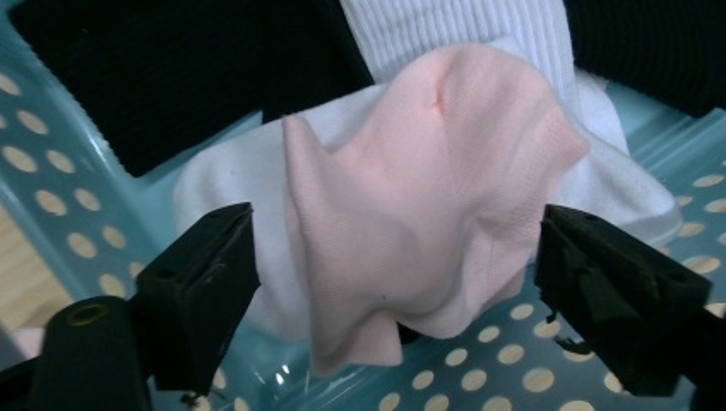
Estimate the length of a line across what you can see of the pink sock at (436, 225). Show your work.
Real size ≈ 7.9 cm
Opposite edges: (380, 100), (477, 315)
Size in pixels = √((477 − 380)² + (315 − 100)²) = 236 px
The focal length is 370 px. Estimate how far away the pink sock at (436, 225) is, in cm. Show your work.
Distance from the camera = focal length × real size ÷ size in pixels = 370 × 7.9 ÷ 236 = 12.4 cm
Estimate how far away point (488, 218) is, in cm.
11.8
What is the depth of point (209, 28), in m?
0.14
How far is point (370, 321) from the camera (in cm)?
11.6
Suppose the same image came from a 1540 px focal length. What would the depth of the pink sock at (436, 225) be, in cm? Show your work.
Distance from the camera = focal length × real size ÷ size in pixels = 1540 × 7.9 ÷ 236 = 51.6 cm
